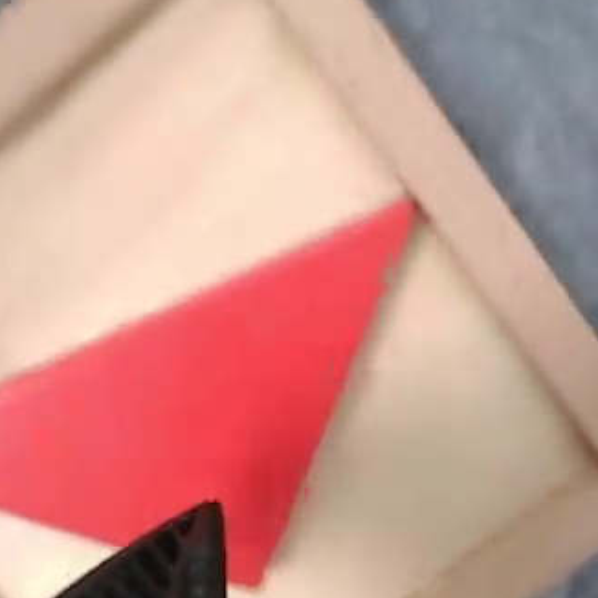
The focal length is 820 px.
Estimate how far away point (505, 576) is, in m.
0.144
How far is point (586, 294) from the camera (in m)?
0.139
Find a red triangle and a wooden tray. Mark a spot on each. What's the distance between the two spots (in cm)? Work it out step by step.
Red triangle: pixel (204, 400), depth ~ 13.8 cm
Wooden tray: pixel (155, 123), depth ~ 12.8 cm
Offset in the image plane ~ 4.3 cm
Depth offset = 13.8 - 12.8 = 1.0 cm
Total distance = sqrt(offset in the image plane**2 + depth offset**2) = sqrt(4.3**2 + 1.0**2) = 4.4 cm
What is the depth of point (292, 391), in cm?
13.8
